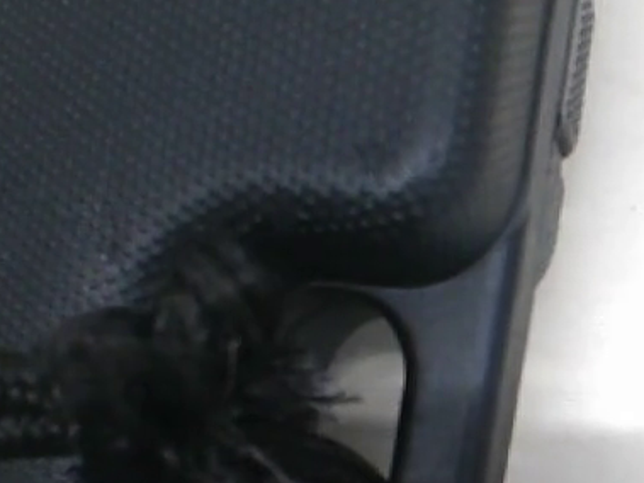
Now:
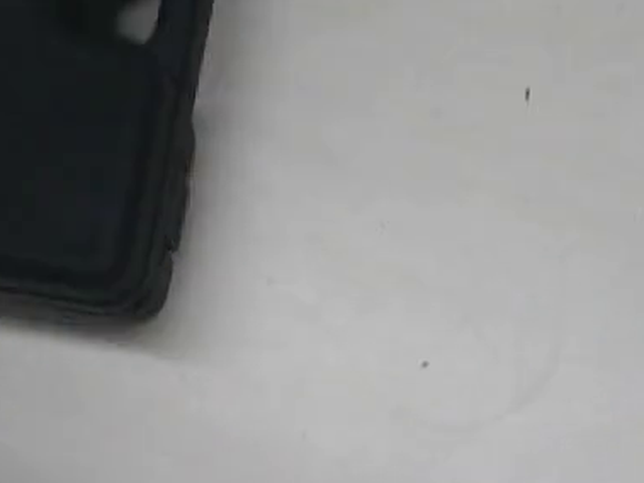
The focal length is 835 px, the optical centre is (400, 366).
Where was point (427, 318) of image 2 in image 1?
out of view
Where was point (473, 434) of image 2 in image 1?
out of view
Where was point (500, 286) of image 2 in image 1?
out of view
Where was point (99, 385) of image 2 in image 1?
out of view
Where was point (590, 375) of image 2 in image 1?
out of view
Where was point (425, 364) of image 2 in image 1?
out of view
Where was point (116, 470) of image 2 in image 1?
out of view
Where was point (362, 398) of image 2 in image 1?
out of view
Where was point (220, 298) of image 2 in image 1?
out of view
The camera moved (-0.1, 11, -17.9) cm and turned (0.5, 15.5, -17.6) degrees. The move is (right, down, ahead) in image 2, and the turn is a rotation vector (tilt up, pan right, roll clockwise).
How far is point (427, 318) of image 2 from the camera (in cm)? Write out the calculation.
In image 1: out of view, so can't triangulate
Estimated depth ≈ 33.2 cm
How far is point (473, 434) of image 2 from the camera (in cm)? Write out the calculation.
In image 1: out of view, so can't triangulate
Estimated depth ≈ 32.7 cm
